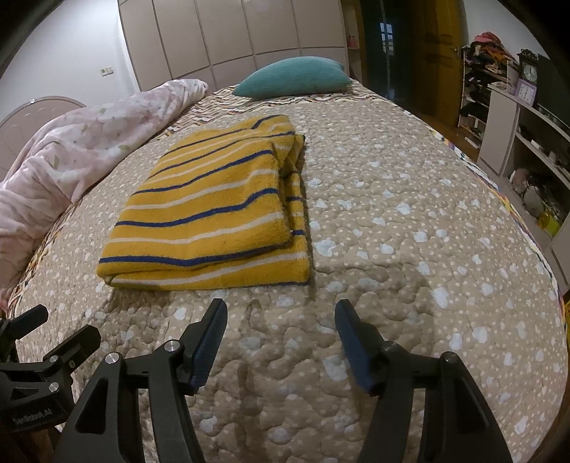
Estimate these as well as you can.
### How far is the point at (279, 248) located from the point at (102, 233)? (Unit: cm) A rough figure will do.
33 cm

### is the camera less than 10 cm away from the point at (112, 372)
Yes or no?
yes

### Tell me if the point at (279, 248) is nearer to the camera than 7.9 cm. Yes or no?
no

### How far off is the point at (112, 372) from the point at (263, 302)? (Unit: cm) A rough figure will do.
12 cm

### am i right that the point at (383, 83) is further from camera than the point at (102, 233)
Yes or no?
yes

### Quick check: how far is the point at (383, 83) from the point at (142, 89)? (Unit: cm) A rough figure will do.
291 cm

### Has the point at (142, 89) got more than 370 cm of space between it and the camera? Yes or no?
no

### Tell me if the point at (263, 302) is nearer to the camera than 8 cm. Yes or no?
no

